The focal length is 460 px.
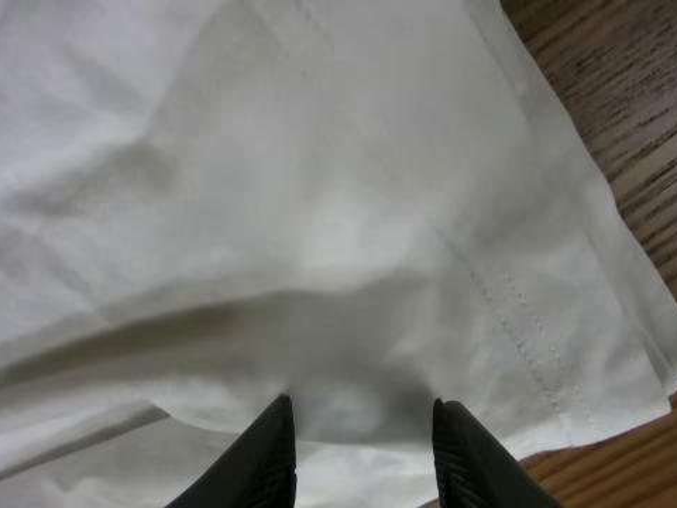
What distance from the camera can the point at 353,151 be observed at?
3.62 inches

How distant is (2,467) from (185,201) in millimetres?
90

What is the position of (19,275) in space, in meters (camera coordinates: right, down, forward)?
(-0.066, 0.005, 0.099)

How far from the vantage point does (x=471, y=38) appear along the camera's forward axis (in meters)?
0.085

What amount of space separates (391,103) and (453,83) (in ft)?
0.042

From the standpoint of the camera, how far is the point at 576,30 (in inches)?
3.37

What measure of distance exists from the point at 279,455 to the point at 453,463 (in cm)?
3.0

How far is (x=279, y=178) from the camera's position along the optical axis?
0.094 metres

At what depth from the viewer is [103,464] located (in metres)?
0.123

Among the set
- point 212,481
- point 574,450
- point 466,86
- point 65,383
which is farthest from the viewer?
point 574,450

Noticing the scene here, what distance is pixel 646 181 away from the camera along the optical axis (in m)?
0.097

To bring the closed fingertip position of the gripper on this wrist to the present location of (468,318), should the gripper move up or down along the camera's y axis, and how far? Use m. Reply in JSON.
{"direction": "up", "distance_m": 0.019}

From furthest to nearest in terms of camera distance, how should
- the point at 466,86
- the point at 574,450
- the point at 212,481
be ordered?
the point at 574,450
the point at 466,86
the point at 212,481

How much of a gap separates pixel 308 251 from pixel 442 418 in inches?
1.72

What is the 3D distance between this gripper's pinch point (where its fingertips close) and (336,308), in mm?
26

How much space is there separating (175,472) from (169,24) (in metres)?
0.108

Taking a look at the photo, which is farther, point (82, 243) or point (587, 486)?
point (587, 486)

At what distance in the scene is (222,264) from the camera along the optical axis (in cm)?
10.2

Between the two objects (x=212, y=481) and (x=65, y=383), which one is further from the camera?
(x=65, y=383)

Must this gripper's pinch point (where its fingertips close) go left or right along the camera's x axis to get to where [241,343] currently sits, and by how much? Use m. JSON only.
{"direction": "left", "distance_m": 0.030}

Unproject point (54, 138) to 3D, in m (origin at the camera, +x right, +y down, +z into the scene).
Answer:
(-0.052, -0.021, 0.089)

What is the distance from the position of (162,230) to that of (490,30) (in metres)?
0.076

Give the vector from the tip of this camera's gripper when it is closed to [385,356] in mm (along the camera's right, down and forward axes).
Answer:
(4, -9, 18)

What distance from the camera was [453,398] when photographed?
0.118 metres

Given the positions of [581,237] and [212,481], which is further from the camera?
[581,237]

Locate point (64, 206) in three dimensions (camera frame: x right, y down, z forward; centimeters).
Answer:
(-5.3, -0.9, 9.4)

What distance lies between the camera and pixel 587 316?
4.22 inches
